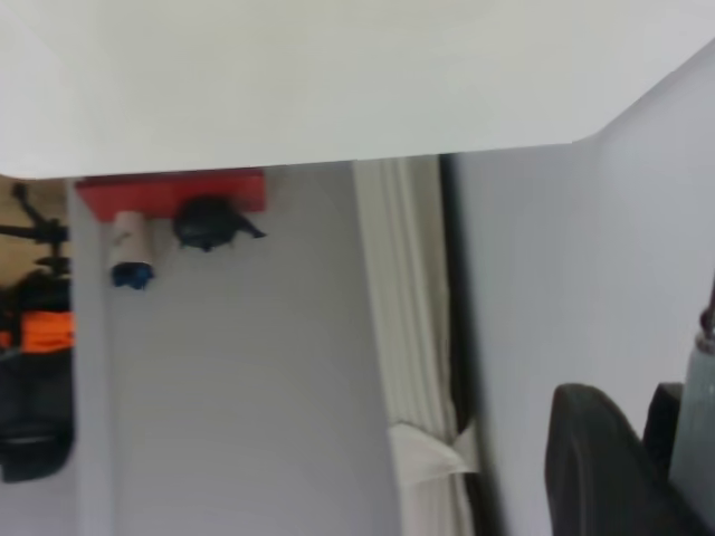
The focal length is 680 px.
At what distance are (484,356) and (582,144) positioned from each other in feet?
1.64

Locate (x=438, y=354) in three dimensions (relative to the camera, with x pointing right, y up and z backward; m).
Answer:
(0.132, -0.141, -1.228)

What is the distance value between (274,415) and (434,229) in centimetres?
55.3

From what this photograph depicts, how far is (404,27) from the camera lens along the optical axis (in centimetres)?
47.4

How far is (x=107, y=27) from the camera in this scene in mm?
434

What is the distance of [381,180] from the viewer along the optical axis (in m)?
1.31

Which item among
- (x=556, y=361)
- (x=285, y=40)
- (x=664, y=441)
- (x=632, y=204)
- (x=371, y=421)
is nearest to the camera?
(x=664, y=441)

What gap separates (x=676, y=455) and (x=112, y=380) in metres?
1.50

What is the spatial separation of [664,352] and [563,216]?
0.804 ft

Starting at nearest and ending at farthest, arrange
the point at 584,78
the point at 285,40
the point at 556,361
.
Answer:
the point at 285,40 → the point at 584,78 → the point at 556,361

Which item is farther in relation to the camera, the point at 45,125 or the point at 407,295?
the point at 407,295

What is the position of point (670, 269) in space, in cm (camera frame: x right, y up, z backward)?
(28.8, 0.6, -64.9)

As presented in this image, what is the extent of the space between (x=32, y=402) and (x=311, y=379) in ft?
7.67

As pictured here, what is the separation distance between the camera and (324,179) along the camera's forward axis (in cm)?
157.9

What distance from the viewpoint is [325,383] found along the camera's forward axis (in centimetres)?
149.3

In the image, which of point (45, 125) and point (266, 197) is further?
point (266, 197)

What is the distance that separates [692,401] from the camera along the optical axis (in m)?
0.11

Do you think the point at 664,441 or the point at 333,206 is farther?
the point at 333,206

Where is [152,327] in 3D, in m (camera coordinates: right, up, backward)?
(-0.466, -0.114, -1.508)

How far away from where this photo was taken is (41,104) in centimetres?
52.4

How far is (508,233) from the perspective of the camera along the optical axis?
104.3 cm

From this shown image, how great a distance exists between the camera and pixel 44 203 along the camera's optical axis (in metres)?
3.19

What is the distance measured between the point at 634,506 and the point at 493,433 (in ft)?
3.75
